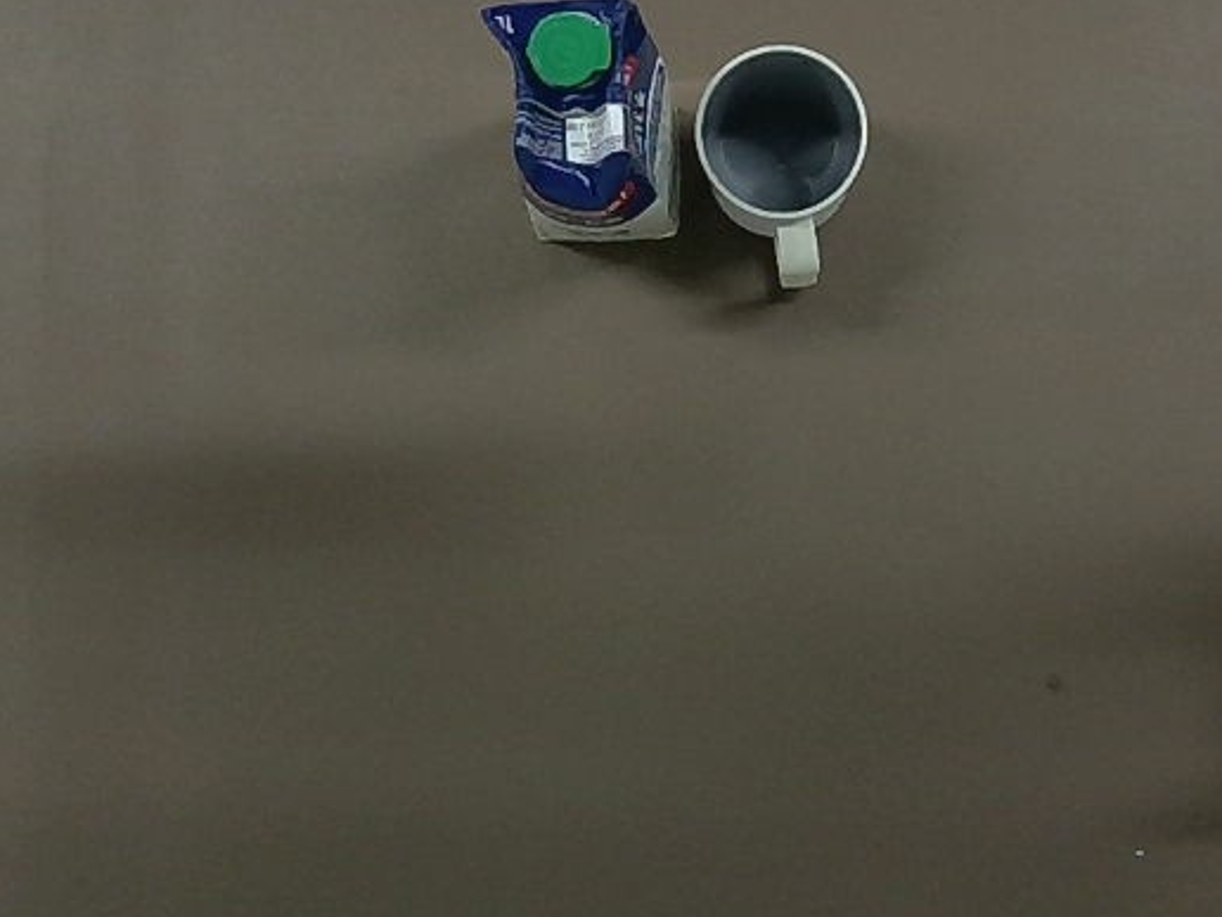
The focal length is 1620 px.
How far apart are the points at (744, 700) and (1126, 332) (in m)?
0.275
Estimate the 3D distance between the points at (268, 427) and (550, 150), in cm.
27.4
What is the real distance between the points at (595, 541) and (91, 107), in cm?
35.5
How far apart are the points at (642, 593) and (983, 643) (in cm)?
17.8
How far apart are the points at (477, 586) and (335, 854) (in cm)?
14.9
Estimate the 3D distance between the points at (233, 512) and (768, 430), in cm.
28.2
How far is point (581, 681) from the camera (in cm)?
83.6
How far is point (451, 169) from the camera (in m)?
0.867
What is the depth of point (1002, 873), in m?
0.821
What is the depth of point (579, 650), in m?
0.839
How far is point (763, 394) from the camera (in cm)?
84.9
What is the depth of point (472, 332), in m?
0.851
